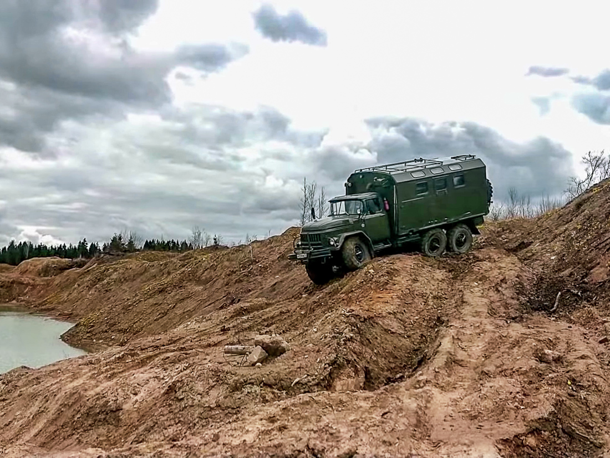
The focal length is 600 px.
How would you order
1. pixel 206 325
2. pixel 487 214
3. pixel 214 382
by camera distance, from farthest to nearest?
pixel 487 214, pixel 206 325, pixel 214 382

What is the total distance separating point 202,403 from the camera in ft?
29.7

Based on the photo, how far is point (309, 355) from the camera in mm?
10156

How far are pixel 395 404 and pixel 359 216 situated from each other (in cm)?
943

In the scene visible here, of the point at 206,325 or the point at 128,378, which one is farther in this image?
the point at 206,325

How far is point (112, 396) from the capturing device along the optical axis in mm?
10594

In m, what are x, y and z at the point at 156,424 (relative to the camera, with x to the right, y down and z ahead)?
(-2.23, 2.95, 8.97)

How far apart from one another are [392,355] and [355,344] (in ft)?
2.71

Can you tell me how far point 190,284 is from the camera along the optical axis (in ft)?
105

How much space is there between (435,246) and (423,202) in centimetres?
168

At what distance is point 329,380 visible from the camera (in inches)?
379

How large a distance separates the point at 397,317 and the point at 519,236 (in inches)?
482

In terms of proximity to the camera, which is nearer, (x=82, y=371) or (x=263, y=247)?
(x=82, y=371)

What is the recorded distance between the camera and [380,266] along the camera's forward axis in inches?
611

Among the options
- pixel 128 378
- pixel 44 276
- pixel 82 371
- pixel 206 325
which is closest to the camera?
pixel 128 378

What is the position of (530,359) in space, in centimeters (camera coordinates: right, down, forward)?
(375, 216, 988)

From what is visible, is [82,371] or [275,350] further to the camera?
[82,371]

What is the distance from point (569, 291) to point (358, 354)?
640cm

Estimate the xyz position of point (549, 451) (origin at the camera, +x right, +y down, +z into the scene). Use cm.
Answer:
(304, 277, 742)

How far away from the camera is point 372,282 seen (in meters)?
14.3

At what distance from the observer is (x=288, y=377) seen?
9477 millimetres

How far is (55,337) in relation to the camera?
31703mm

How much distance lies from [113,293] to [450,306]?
33186 millimetres
